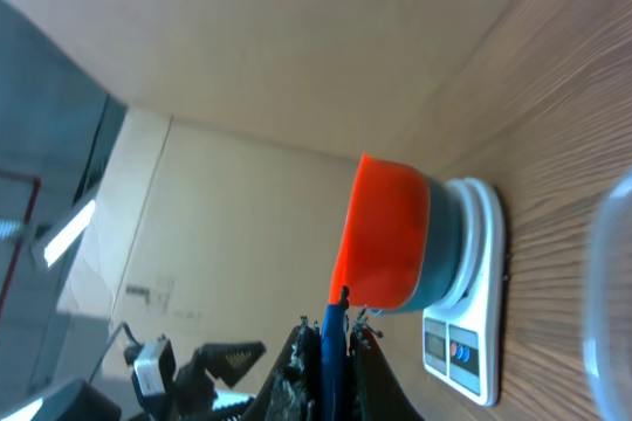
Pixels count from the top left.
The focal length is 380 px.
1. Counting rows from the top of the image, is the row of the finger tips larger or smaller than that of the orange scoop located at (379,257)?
The row number is larger for the finger tips.
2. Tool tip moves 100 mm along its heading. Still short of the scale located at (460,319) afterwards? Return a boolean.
true
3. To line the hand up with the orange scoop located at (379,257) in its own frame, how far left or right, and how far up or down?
It's 29 mm to the right and 103 mm down.
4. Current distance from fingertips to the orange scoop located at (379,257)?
234 mm.
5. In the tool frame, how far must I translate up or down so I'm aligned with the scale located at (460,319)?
The up/down move of the end effector in its own frame that lines it up with the scale located at (460,319) is 190 mm down.
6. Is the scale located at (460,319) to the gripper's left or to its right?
I'd say right.
